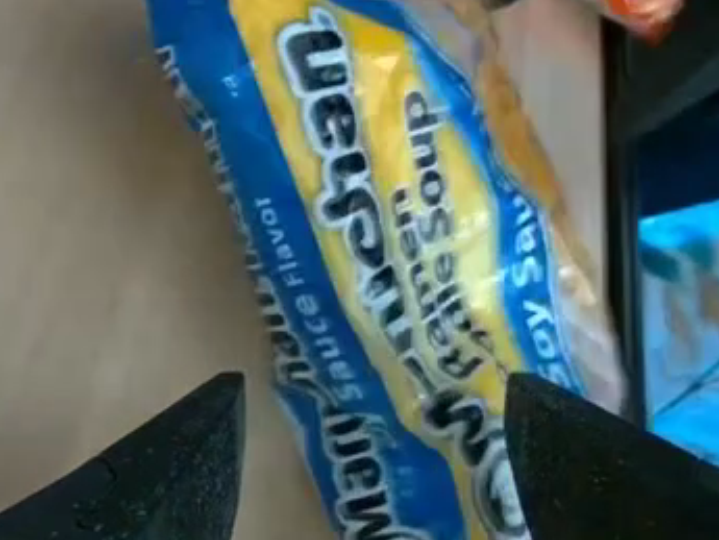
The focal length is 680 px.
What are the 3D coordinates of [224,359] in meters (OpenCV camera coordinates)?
(-0.026, 0.017, 0.127)

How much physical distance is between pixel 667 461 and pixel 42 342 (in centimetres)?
8.7

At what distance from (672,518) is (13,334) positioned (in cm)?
8.9

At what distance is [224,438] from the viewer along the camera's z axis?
8.7cm

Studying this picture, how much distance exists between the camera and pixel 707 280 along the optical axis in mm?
2179

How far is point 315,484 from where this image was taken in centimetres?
12.8

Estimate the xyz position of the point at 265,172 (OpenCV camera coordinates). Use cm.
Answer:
(-1.5, -1.6, 10.9)

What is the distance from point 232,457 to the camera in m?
0.092

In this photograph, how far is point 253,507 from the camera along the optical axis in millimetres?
125

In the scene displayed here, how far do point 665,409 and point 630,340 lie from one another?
2.021 meters

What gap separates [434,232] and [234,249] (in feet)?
0.133

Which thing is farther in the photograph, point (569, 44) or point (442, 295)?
point (569, 44)

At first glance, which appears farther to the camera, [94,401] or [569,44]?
[569,44]

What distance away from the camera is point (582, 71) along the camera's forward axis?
31.1 centimetres

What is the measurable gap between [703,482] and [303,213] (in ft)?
0.222

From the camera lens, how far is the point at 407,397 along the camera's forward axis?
117 millimetres

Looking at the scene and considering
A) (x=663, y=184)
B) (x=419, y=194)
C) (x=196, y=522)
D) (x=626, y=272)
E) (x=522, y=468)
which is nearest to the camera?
(x=196, y=522)

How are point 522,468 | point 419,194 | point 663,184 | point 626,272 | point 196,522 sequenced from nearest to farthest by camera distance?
point 196,522 → point 522,468 → point 419,194 → point 626,272 → point 663,184

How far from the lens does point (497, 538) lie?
0.390ft

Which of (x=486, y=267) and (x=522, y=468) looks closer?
(x=522, y=468)

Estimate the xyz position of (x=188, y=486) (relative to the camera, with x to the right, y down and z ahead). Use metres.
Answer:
(-0.019, 0.024, 0.073)

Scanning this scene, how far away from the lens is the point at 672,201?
2553mm

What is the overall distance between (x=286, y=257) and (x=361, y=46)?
1.49 inches
